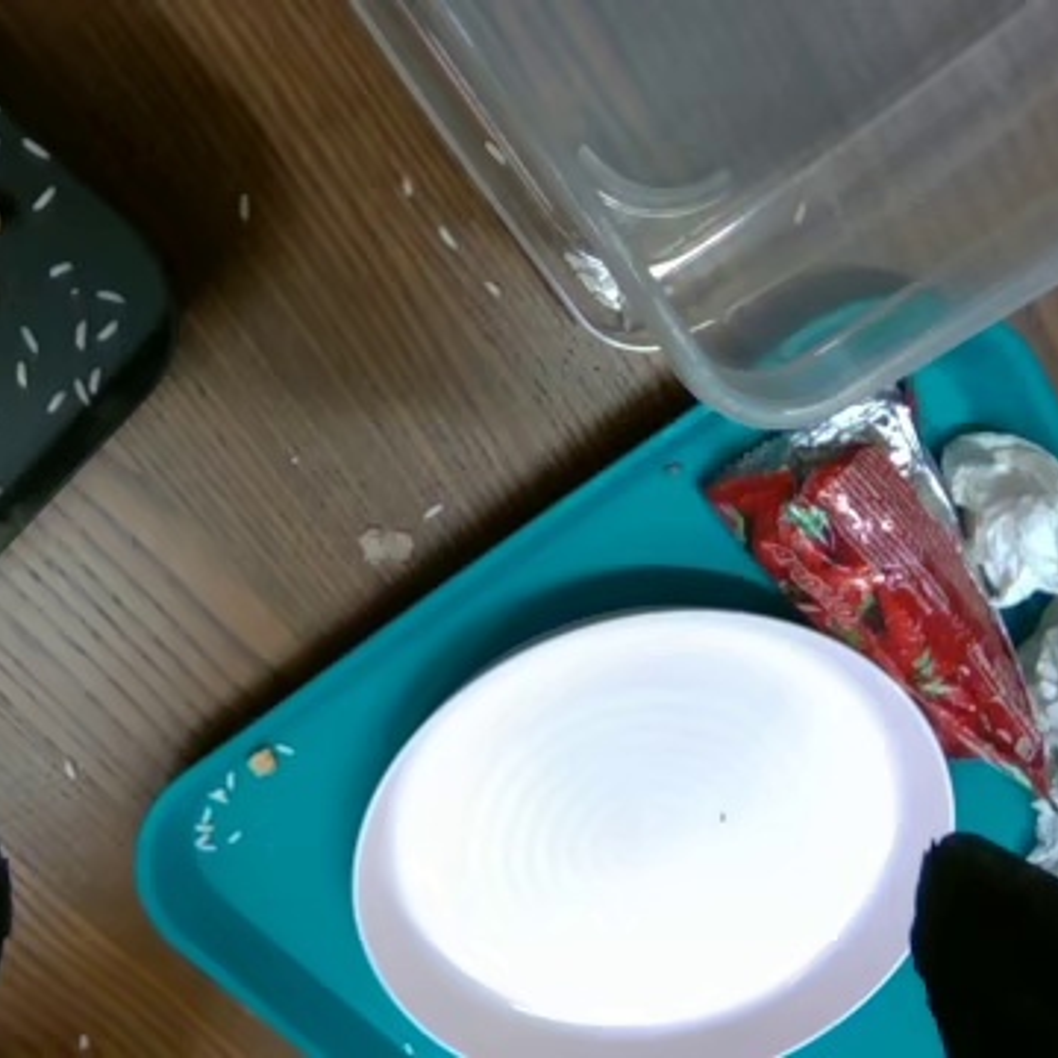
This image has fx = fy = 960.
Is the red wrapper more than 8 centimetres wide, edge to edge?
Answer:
No
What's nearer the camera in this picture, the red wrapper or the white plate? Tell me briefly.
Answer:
The red wrapper is closest.
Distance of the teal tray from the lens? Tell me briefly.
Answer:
Roughly 27.4 centimetres.
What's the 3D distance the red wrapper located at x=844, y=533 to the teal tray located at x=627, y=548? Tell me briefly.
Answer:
Estimated: 5.9 centimetres.
